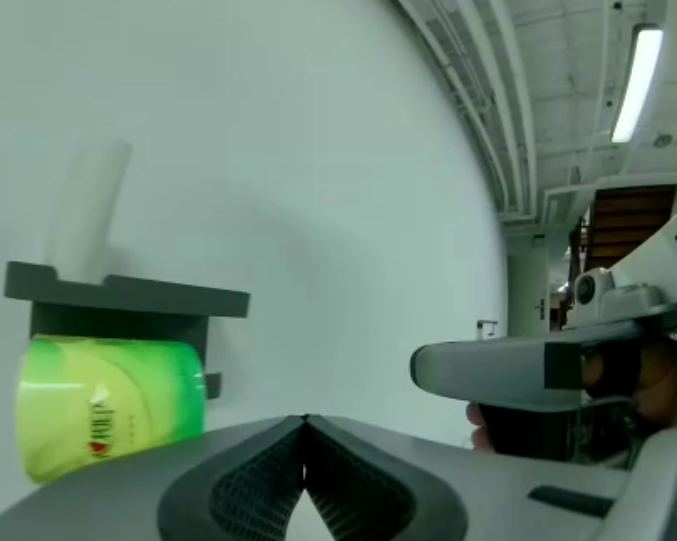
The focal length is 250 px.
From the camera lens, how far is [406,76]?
85.5 centimetres

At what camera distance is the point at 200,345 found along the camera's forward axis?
0.788ft

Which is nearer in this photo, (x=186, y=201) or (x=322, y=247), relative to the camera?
(x=186, y=201)

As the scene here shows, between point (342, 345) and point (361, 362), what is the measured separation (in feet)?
0.236

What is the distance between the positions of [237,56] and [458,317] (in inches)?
44.34

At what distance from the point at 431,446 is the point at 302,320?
30.3 centimetres

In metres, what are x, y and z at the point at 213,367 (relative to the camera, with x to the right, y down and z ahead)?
(-0.139, 0.110, 0.251)

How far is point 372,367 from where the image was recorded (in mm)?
506

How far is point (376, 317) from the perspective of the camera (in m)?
0.523

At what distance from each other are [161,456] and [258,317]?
10.09 inches

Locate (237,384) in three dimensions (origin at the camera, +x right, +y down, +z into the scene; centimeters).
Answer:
(-12.1, 13.9, 27.3)

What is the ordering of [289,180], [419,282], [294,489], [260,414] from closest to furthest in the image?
[294,489] → [260,414] → [289,180] → [419,282]

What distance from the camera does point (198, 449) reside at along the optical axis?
2.42 inches

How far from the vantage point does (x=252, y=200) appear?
1.005 feet

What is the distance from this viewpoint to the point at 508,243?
3669 millimetres

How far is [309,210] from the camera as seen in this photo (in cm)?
38.7

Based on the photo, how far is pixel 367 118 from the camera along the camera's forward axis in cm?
56.4

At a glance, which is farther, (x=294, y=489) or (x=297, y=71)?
(x=297, y=71)

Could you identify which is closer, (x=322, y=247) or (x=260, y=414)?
(x=260, y=414)

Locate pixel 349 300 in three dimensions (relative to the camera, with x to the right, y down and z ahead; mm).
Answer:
(20, 54, 454)

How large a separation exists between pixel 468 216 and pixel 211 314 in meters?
1.416

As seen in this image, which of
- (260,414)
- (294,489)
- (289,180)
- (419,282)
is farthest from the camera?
(419,282)

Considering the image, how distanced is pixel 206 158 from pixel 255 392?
0.297 m
